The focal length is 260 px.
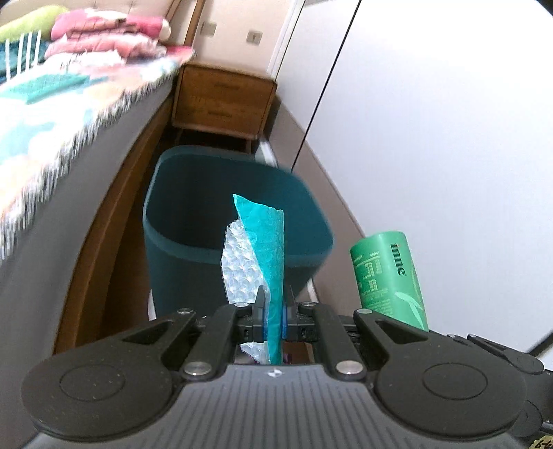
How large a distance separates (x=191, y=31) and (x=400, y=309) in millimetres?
1530

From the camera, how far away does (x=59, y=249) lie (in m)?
0.267

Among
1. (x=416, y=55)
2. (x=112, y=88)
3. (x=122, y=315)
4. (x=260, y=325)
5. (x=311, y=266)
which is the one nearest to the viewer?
(x=260, y=325)

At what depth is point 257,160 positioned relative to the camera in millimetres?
409

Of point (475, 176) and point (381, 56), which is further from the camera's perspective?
point (381, 56)

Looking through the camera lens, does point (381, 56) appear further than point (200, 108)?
No

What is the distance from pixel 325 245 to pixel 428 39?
0.464 m

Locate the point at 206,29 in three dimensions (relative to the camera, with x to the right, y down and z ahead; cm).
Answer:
(-37.6, -114.4, 112.5)

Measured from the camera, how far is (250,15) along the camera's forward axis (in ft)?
3.644

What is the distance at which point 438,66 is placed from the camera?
329 mm

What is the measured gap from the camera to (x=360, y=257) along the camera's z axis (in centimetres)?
19.9

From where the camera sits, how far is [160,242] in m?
0.227

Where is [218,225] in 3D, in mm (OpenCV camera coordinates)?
(-98, -7, 467)

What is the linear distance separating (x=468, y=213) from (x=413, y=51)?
35.7cm

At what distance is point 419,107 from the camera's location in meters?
0.387

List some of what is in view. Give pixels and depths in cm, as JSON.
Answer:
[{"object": "wooden nightstand", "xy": [221, 100], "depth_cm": 113.4}, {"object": "bed", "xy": [69, 114], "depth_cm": 30.8}, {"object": "dark teal trash bin", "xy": [194, 221], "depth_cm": 44.3}, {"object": "teal bubble-wrap mailer", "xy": [266, 249], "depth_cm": 12.8}]

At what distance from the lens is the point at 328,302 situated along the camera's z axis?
62.1 centimetres

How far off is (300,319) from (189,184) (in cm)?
34.2
